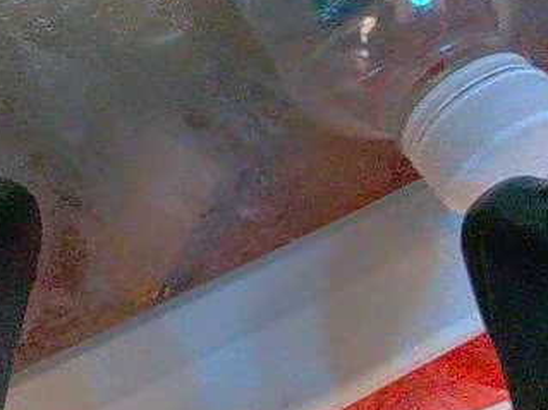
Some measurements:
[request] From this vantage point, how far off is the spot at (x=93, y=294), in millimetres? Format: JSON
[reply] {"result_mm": 149}
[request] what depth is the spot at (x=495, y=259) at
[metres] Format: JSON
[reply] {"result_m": 0.096}
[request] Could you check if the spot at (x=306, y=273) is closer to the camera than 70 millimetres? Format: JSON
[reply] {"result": false}
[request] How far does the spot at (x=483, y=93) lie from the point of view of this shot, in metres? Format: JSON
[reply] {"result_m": 0.119}
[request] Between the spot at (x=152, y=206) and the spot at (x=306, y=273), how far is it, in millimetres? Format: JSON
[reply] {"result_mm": 41}
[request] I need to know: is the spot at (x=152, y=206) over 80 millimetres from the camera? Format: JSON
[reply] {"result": true}
